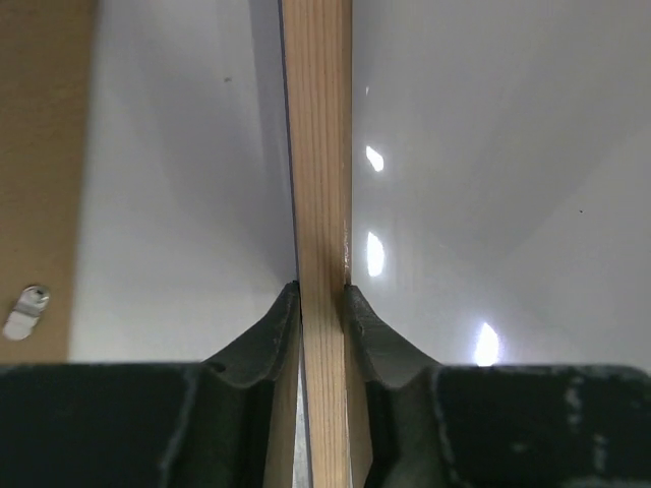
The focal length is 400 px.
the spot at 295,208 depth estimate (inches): 5
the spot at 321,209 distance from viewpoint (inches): 5
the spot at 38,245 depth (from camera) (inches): 5
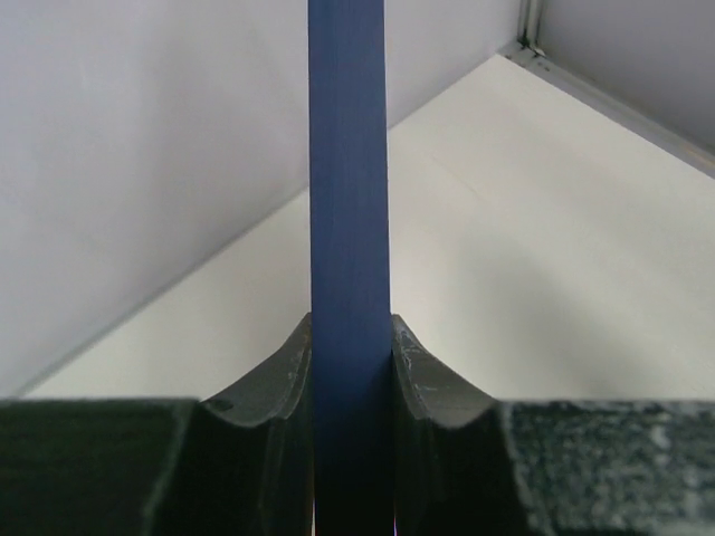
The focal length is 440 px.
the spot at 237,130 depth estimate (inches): 21
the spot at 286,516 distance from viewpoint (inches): 3
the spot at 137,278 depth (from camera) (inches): 23
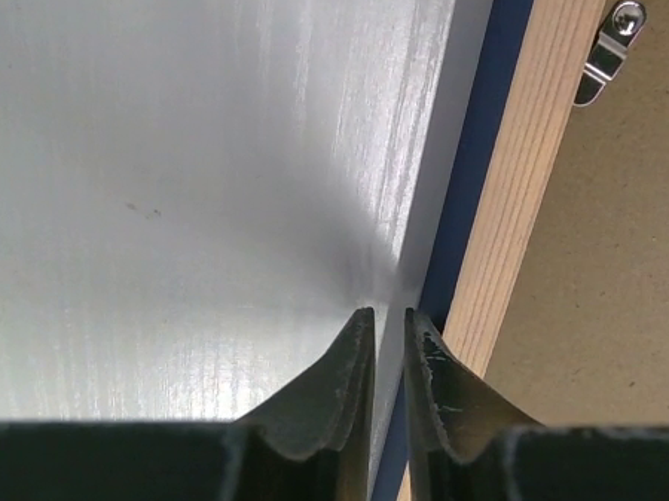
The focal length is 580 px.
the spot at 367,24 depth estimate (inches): 4
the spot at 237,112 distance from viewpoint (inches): 5
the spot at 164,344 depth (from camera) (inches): 6
